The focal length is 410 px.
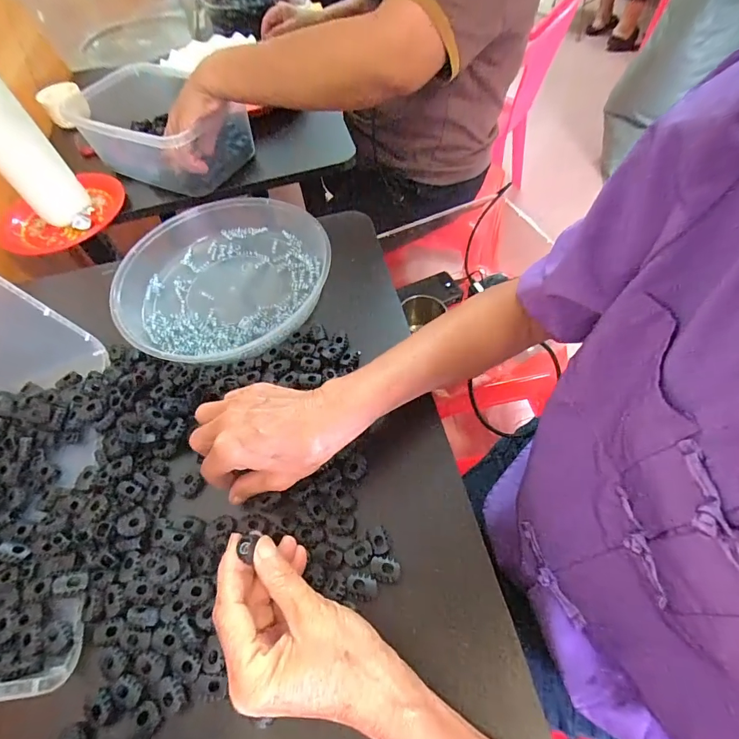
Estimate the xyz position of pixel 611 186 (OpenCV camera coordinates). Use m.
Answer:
(0.155, -0.116, 0.260)

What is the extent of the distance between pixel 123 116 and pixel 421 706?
0.908 meters

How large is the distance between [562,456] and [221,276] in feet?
1.338

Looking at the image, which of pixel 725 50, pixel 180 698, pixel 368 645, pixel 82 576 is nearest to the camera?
pixel 368 645

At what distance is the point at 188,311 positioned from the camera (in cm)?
45.0

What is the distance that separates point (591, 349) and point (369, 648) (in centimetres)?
24.5

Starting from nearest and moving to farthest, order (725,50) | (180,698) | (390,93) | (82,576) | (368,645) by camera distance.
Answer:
(368,645)
(180,698)
(82,576)
(390,93)
(725,50)

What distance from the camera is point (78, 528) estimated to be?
31.8cm

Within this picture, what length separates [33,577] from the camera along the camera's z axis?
305 millimetres

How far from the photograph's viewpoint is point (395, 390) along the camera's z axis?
0.308 meters

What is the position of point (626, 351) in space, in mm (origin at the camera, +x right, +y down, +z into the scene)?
(173, -12, 275)

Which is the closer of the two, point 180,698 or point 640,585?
point 180,698

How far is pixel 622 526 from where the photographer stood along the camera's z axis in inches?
12.21

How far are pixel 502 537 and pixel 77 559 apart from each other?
390 millimetres

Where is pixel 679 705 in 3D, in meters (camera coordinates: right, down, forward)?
(0.207, 0.225, 0.273)

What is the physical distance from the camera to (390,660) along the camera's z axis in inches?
8.57

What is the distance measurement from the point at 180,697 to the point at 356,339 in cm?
32.3

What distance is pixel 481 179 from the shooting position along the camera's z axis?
2.772 ft

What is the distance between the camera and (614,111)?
1566mm

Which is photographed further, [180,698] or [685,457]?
[180,698]

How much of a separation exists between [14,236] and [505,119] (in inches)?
52.62

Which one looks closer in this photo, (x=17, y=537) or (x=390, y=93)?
(x=17, y=537)

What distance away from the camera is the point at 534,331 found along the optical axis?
36.6 cm
